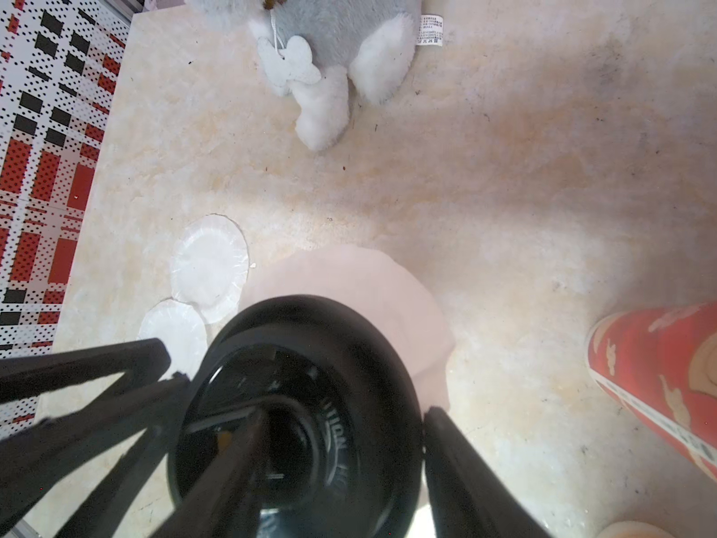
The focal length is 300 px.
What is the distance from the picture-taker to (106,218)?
41.4cm

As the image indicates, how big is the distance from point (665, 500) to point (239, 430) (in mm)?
280

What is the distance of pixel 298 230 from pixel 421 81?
7.09 inches

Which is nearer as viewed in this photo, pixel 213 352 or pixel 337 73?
pixel 213 352

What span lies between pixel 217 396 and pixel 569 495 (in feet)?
0.84

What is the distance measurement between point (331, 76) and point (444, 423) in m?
0.25

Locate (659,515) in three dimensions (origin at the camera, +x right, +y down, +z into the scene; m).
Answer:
(0.195, 0.149, 0.207)

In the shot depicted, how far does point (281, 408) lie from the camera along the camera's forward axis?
0.302 feet

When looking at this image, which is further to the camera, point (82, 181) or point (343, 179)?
point (82, 181)

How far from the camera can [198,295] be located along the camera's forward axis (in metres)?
0.34

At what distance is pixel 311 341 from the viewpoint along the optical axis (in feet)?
0.30

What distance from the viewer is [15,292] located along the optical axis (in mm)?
412

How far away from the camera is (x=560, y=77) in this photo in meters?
0.25

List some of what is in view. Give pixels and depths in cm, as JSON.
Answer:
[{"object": "black lid", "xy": [305, 326], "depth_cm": 9.7}]

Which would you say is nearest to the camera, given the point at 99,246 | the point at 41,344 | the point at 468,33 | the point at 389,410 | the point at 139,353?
the point at 389,410

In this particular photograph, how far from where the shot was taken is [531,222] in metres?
0.25

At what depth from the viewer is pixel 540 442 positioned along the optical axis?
231mm

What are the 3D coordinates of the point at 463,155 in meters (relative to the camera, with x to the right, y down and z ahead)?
(0.092, -0.093, 0.270)
